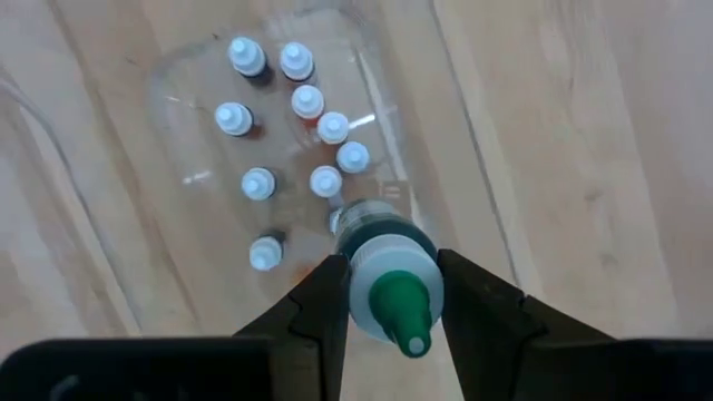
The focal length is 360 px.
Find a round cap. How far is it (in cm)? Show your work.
Location: (325, 178)
Opposite edges: (310, 182), (341, 182)
Size in pixels = 341 - 310 = 31 px
True size ≈ 1.9 cm
Depth = focal length × true size / size in pixels = 360 × 1.9 / 31 = 22.1 cm
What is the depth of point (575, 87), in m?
0.263
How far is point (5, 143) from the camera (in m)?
0.230
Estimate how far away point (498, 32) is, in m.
0.254
